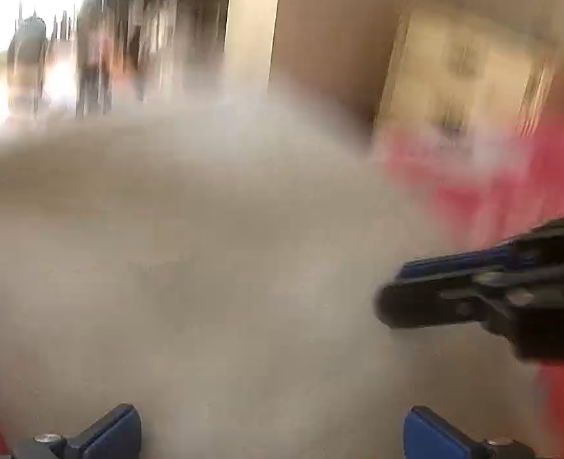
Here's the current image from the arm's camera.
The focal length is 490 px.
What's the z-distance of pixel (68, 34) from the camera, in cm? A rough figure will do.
167
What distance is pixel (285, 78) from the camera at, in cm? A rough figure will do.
152
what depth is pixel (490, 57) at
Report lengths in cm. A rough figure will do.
121
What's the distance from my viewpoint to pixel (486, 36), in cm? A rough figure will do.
121
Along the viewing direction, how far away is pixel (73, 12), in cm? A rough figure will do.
163
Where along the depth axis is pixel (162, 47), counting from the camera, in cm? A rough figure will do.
158
